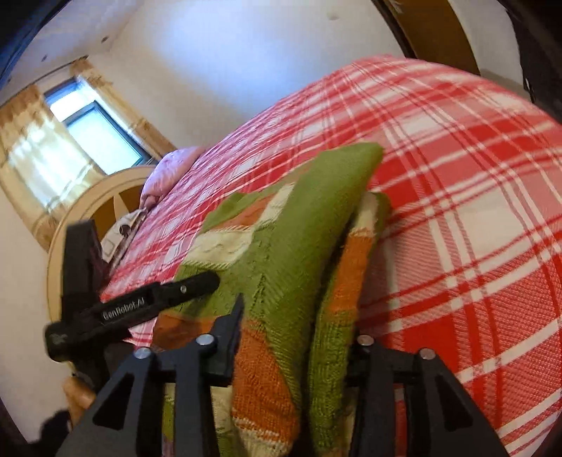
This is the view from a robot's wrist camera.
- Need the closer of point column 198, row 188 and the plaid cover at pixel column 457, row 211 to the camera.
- The plaid cover at pixel column 457, row 211.
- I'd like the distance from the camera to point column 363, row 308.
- About 12.5 centimeters.
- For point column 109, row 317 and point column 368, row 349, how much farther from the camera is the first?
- About 3.2 centimeters.
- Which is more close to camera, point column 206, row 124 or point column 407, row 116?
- Point column 407, row 116.
